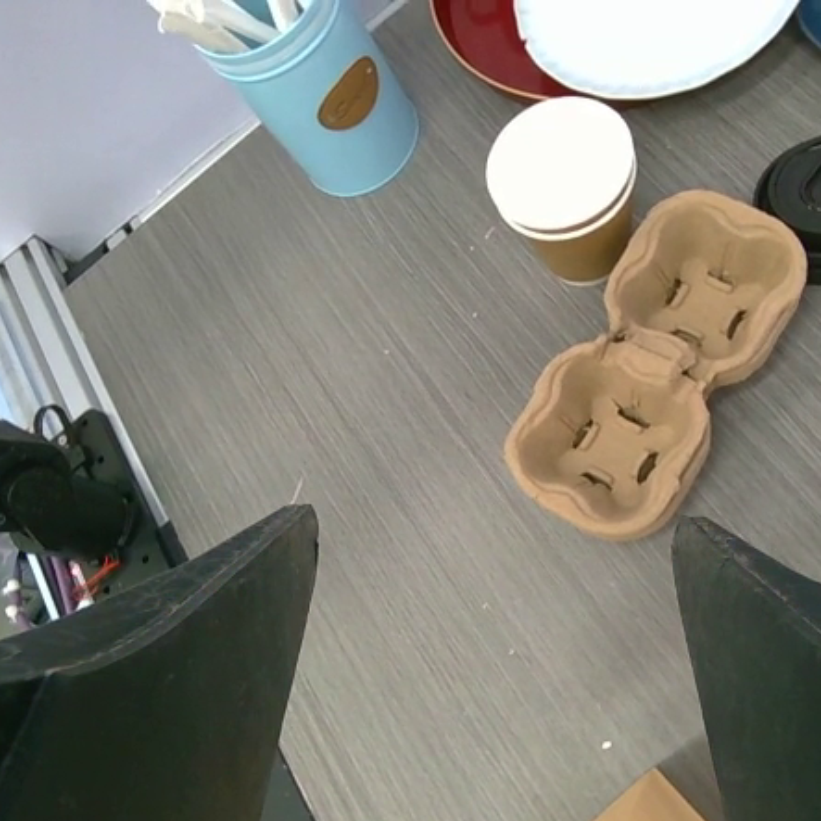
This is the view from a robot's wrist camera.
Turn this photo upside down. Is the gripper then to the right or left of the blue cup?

Left.

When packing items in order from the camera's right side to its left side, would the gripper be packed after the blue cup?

No.

